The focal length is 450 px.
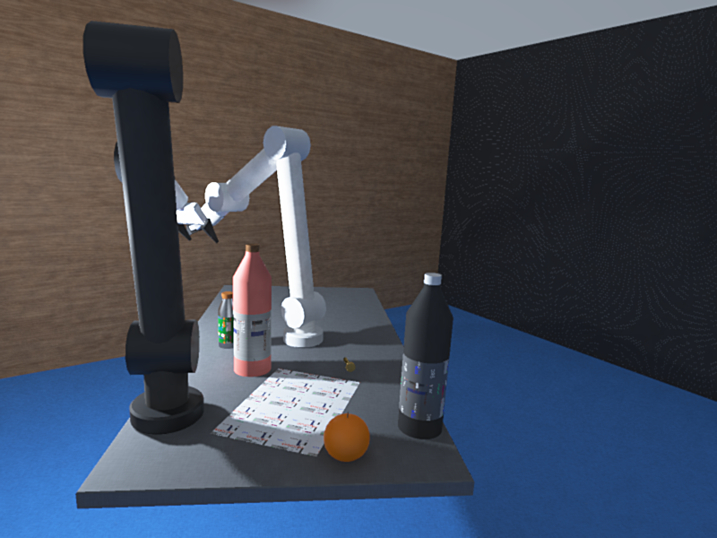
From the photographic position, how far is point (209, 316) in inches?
57.99

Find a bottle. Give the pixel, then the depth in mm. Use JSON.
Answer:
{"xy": [252, 315], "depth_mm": 1035}

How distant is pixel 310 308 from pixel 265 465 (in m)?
0.54

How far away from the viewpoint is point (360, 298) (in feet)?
5.79

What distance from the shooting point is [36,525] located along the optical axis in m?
1.72

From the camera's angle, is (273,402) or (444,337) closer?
(444,337)

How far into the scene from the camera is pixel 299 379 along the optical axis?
1.07m

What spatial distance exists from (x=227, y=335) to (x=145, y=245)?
525mm

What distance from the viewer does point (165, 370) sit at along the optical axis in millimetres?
827

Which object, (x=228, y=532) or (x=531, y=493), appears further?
(x=531, y=493)

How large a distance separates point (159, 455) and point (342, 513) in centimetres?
132.3

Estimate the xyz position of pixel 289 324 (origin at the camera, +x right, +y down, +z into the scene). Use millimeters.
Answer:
(-195, 155, 1262)

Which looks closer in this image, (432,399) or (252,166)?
(432,399)

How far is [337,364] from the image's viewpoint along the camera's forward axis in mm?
1160

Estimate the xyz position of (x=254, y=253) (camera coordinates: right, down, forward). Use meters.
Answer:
(-0.240, -0.036, 1.034)

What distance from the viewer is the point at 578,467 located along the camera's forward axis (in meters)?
2.23

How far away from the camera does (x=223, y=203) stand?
4.272ft

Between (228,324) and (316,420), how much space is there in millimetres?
434
